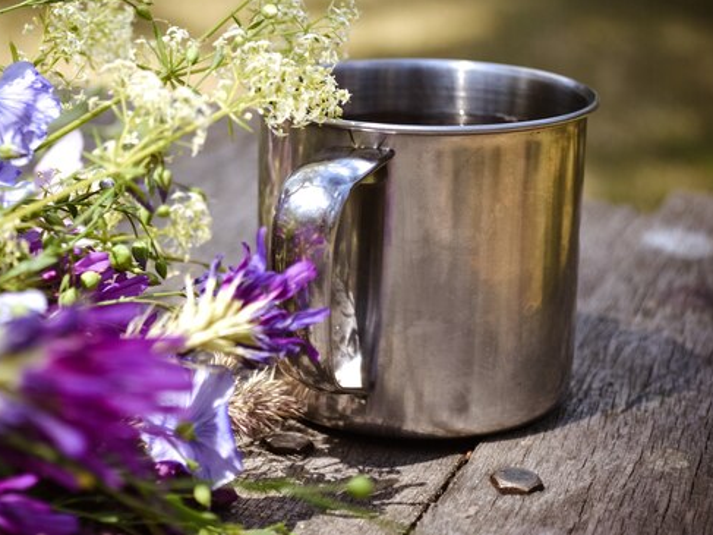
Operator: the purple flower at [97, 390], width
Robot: roughly 1.2 inches
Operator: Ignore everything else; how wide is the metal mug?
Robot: roughly 3.1 inches
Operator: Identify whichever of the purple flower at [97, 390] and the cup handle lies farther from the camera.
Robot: the cup handle
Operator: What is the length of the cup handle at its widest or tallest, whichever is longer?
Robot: roughly 2.2 inches
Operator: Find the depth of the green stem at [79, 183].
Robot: roughly 14.8 inches
